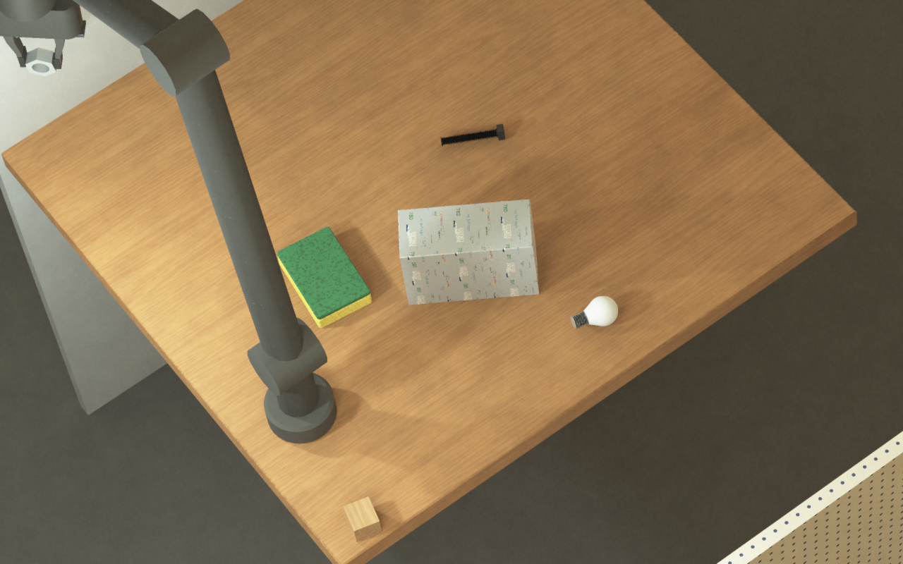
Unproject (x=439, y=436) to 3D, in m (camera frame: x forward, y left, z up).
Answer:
(3.860, 0.013, -0.177)

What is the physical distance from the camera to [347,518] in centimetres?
379.8

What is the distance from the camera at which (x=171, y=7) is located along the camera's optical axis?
4140 mm

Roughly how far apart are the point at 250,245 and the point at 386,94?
58.9cm

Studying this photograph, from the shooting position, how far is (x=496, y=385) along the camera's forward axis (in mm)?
3889

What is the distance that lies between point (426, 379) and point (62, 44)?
57.3 cm

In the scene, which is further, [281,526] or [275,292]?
[281,526]

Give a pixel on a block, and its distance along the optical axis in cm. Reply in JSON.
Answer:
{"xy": [362, 519], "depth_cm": 378.1}

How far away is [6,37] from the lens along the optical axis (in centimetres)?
388.4

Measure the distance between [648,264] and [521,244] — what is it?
179 mm

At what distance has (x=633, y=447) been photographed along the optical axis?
14.947ft

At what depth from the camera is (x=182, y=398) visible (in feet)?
15.296

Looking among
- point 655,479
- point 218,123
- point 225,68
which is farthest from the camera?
point 655,479

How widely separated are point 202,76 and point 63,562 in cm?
134.4

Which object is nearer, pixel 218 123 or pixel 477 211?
pixel 218 123

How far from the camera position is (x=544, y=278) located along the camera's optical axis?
3.961 meters

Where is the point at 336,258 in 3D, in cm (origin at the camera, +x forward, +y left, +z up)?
(397.2, 13.5, 2.8)

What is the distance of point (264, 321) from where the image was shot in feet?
12.105

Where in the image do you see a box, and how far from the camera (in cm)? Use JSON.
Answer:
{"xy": [468, 252], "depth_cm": 386.6}
